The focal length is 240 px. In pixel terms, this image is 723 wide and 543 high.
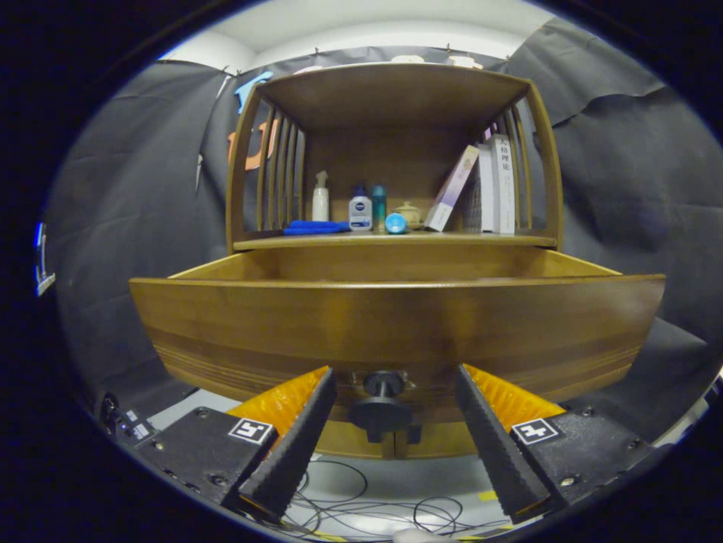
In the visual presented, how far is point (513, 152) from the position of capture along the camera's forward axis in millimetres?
394

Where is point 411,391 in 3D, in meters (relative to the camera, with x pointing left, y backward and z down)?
(-0.032, -0.148, 0.097)

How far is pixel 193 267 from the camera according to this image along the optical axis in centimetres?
98.6

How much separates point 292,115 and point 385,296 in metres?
0.633

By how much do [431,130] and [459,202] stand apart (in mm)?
279

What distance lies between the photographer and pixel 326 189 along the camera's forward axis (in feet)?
2.059

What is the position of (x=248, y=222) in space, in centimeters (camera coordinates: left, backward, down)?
(51.6, -98.9, -25.1)

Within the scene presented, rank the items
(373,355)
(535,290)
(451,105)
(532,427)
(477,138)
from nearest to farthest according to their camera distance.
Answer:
(532,427)
(535,290)
(373,355)
(451,105)
(477,138)

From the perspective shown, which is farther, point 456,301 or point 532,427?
point 456,301

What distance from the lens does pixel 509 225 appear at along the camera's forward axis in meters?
0.434

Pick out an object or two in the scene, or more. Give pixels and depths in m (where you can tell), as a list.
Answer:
- small cream pot (408, 213)
- wooden drawer (393, 324): 0.135 m
- blue cloth (315, 228): 0.544 m
- wooden top shelf (393, 93)
- teal bottle (379, 203): 0.625 m
- white pump bottle (320, 197): 0.621 m

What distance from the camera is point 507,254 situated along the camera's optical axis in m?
0.383

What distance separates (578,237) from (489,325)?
3.078ft

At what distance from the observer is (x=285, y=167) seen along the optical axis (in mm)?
525

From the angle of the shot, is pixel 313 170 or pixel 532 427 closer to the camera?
pixel 532 427

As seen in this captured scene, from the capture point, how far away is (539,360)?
5.06 inches

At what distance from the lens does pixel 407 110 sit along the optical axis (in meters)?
0.479
